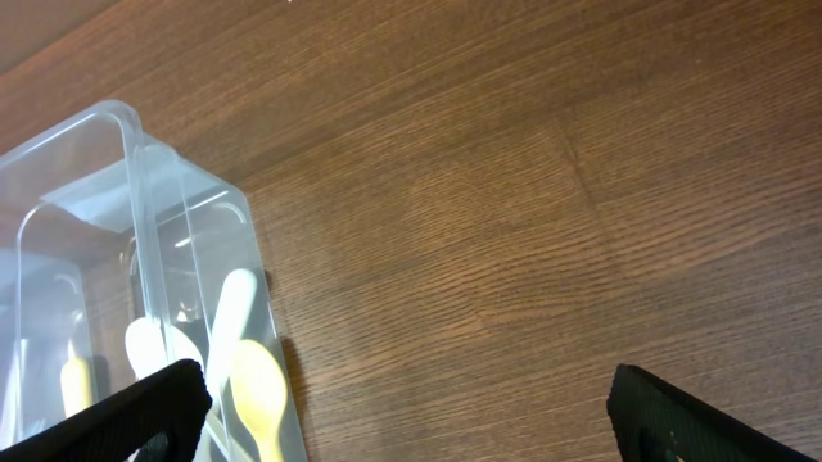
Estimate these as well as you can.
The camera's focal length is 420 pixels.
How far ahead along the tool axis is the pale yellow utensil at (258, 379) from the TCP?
10.6 cm forward.
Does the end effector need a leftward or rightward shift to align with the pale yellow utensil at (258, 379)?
Easy: left.
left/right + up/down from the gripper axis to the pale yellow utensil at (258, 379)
It's 8.5 cm left and 10.4 cm down in the gripper's frame.
